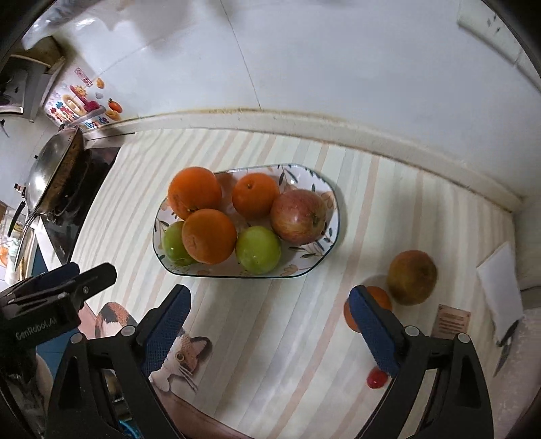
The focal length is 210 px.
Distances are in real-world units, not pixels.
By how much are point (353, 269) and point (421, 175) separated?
0.20 m

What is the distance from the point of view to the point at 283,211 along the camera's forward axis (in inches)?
8.81

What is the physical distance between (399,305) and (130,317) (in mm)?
422

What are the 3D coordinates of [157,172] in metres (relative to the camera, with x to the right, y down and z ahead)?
(-0.233, -0.121, 0.387)

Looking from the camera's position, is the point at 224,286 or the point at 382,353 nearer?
the point at 382,353

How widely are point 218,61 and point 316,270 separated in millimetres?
334

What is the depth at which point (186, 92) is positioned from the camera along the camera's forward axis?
12.44 inches

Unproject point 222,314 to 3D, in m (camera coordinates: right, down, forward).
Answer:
(-0.062, 0.115, 0.261)

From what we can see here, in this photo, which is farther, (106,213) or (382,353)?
(106,213)

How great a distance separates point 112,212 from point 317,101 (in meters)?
0.47

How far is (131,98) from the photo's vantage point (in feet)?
1.15

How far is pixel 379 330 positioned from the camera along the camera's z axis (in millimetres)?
76

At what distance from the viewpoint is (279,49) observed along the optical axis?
0.629 ft

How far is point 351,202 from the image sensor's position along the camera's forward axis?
276 mm

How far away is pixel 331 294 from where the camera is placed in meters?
0.24

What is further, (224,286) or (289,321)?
(224,286)

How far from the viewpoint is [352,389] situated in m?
0.19

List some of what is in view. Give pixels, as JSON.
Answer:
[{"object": "patterned ceramic fruit bowl", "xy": [330, 202]}, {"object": "small loose orange", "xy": [380, 301]}]
